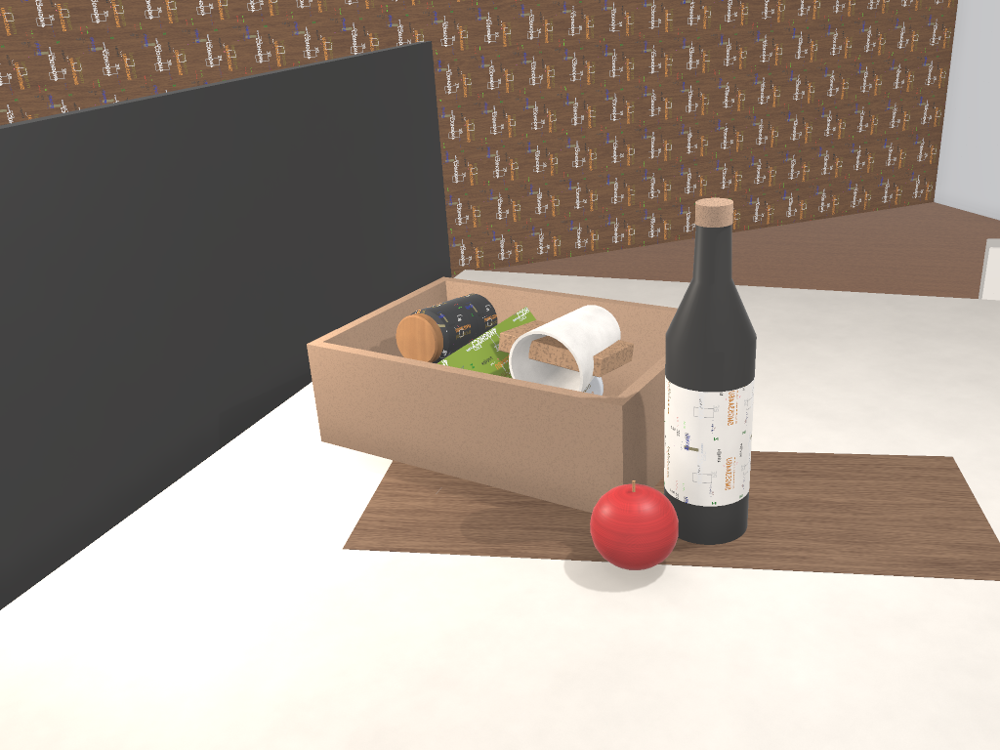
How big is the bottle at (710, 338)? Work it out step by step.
Real size ~ 30.5 cm
Endpoints: (708, 544), (712, 198)
Size in the image = sqrt((712 - 708)**2 + (544 - 198)**2) = 346 px
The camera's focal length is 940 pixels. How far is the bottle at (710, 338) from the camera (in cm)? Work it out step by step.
Depth = focal length * real size / size in the image = 940 * 30.5 / 346 = 82.9 cm
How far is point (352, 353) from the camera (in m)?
1.001
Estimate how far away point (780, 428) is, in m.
1.043
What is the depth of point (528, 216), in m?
4.098
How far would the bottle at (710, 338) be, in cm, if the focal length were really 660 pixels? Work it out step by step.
Depth = focal length * real size / size in the image = 660 * 30.5 / 346 = 58.2 cm
